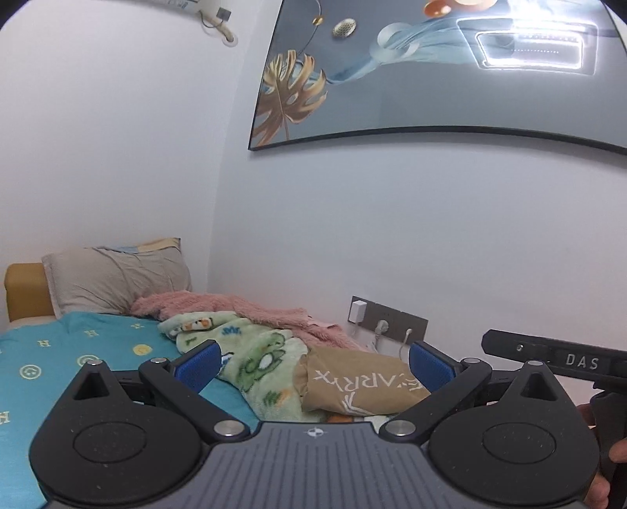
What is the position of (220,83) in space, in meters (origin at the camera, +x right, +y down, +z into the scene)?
(-0.564, -1.105, 1.356)

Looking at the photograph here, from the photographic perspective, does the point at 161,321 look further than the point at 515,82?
Yes

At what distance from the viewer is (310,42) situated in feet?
3.13

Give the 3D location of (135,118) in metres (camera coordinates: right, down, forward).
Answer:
(-0.898, -0.769, 1.079)

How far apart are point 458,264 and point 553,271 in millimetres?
264

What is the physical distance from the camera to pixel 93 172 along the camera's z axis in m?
1.00

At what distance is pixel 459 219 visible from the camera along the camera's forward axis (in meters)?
0.70

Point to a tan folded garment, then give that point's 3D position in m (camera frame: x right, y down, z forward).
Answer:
[353, 386], at (0.067, 0.213, 0.530)

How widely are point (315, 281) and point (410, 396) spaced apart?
585mm

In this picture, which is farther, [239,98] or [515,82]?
[239,98]

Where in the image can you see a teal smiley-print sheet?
(59, 360)

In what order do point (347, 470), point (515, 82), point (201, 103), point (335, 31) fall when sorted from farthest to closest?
point (201, 103)
point (335, 31)
point (515, 82)
point (347, 470)

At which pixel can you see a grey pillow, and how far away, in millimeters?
[113,280], 1011 millimeters

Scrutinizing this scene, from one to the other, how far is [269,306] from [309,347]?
0.58 metres

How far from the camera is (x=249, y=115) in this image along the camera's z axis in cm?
129.3

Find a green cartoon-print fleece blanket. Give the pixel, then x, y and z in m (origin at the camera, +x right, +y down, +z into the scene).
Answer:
[250,352], at (-0.177, 0.205, 0.740)

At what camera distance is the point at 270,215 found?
1182 millimetres

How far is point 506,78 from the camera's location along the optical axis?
52.8 centimetres

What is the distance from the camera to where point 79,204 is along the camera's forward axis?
981 millimetres

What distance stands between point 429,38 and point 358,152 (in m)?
0.48

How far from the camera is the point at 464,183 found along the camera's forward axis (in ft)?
2.25
